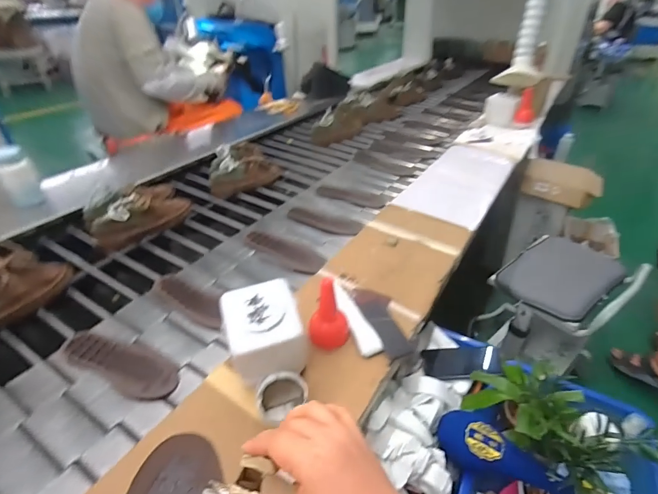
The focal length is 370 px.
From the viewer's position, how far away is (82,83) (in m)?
1.430

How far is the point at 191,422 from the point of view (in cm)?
55.7

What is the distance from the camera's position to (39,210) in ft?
3.602

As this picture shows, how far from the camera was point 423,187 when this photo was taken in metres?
1.093

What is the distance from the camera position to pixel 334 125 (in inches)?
58.98

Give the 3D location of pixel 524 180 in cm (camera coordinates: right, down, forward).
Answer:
(82.0, -27.7, 147.7)

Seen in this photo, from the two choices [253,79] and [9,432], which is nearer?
[9,432]

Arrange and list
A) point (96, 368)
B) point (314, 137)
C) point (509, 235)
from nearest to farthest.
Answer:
1. point (96, 368)
2. point (314, 137)
3. point (509, 235)

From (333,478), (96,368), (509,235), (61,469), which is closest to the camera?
(333,478)

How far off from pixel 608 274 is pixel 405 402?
1089mm

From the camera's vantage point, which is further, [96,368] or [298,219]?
[298,219]

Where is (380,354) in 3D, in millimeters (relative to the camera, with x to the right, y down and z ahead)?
(92, 185, 638)

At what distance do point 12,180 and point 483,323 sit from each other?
1592 mm

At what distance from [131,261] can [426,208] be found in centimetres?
82.9

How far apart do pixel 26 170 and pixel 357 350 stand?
96.7 centimetres

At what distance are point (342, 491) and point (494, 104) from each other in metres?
1.564

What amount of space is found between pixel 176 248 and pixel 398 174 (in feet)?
2.580

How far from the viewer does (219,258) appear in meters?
0.932

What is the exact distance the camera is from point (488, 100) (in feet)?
4.832

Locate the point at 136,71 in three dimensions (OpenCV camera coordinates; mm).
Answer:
(-686, -633, 1418)

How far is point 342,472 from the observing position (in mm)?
266

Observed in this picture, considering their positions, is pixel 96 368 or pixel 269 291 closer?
pixel 269 291

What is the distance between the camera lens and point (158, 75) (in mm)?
1481
